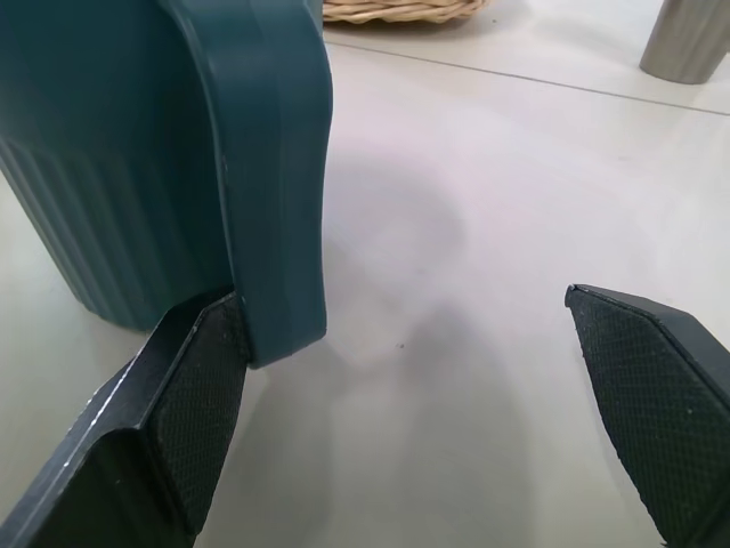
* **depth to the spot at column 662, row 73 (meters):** 0.285
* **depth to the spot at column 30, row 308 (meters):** 0.125
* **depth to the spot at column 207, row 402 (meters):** 0.070
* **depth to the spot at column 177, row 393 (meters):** 0.062
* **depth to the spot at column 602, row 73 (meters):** 0.292
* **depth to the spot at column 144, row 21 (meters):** 0.063
